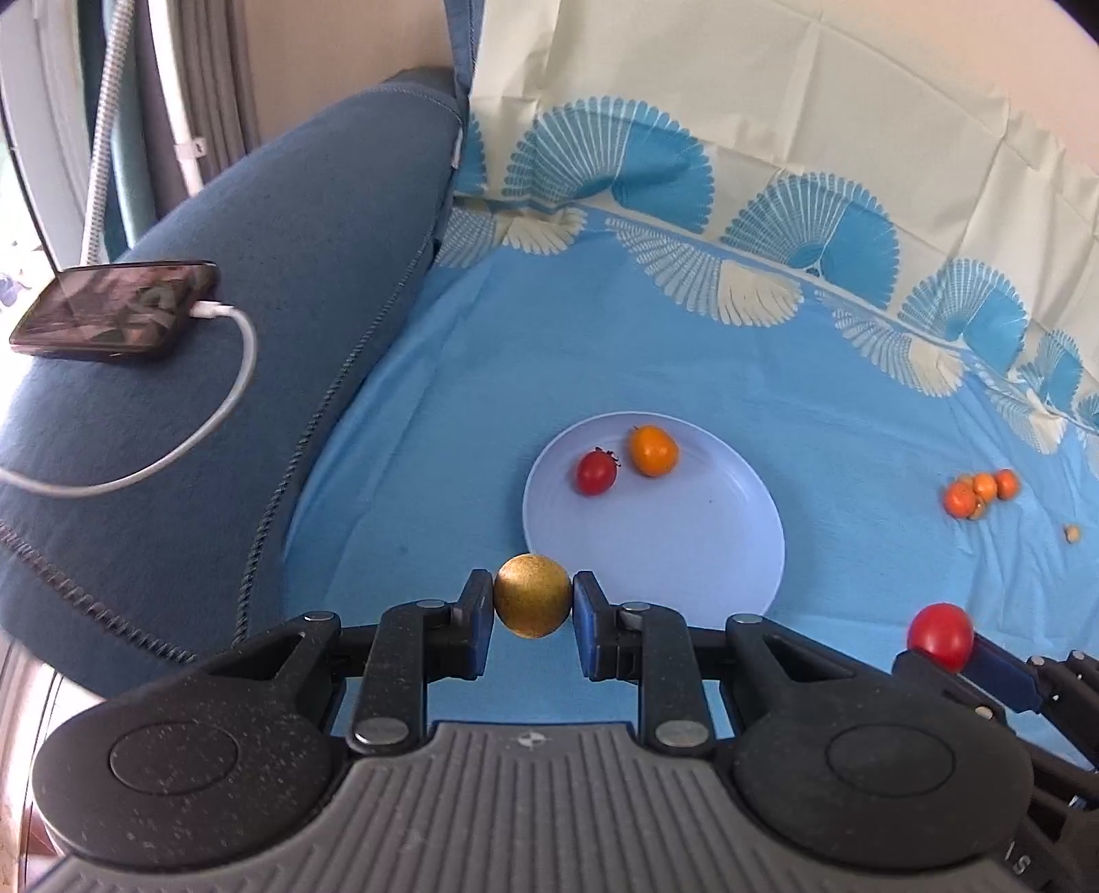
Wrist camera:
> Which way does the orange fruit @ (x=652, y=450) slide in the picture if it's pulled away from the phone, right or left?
right
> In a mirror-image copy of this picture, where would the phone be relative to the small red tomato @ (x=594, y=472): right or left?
right
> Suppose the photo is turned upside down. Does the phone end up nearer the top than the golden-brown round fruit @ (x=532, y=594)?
no
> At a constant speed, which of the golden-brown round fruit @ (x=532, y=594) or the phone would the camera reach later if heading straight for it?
the phone
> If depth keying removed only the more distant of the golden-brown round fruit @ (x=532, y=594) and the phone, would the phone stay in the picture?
no
